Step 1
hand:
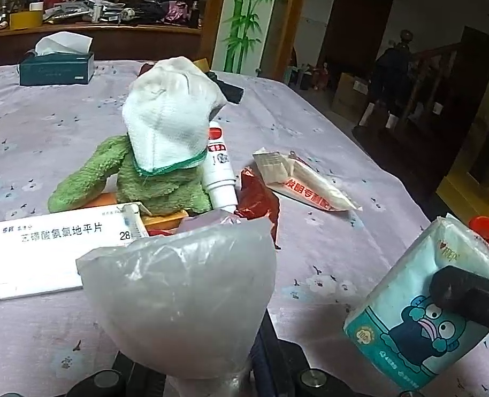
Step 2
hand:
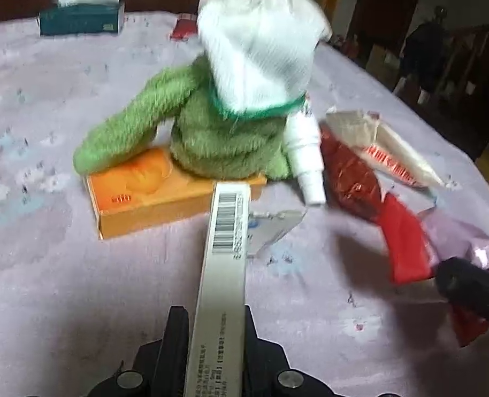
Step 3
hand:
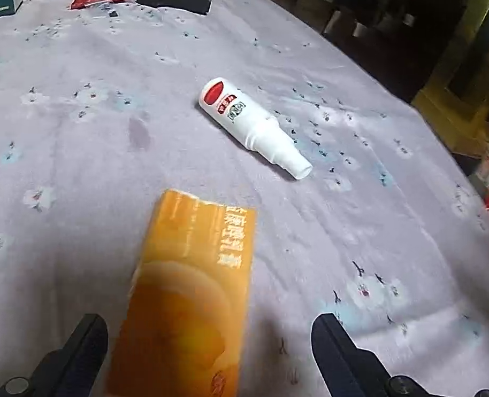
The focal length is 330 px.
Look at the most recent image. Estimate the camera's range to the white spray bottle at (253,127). 21.5 cm
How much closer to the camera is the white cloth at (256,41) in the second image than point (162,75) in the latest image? 15.1 cm
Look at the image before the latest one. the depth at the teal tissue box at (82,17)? 45.2 cm
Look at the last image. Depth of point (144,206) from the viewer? 17.7 cm
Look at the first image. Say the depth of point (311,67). 440.5 cm
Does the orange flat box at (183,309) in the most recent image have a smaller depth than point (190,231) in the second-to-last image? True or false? true
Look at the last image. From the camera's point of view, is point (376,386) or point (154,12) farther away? point (154,12)
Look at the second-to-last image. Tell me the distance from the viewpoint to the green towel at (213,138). 14.6 cm
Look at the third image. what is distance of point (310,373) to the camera 13.7 cm
